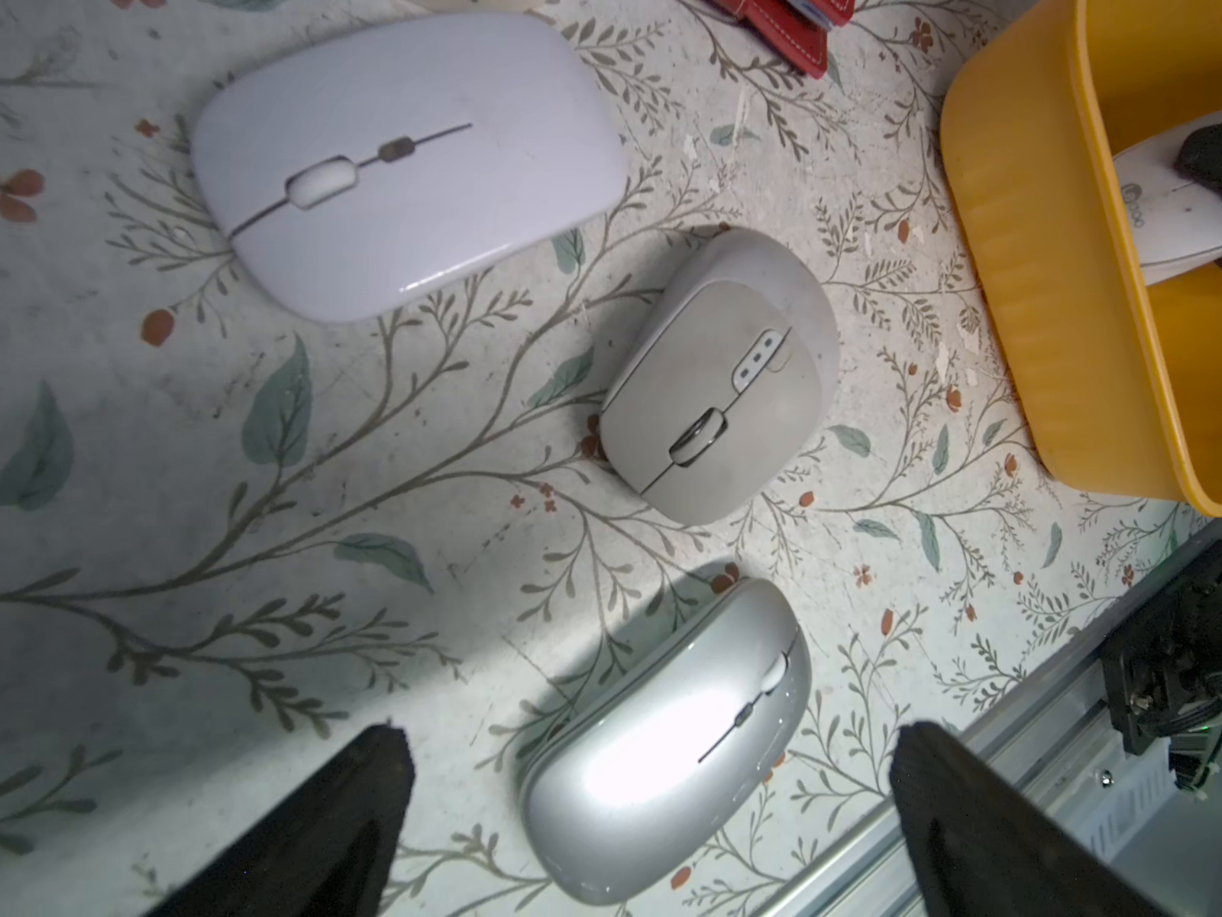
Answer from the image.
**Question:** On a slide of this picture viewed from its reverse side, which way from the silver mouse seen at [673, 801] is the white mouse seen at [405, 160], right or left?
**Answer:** right

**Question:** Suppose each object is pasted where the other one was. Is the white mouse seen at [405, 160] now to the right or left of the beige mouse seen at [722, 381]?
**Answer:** right

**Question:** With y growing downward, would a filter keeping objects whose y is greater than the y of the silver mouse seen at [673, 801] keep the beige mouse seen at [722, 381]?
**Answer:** no

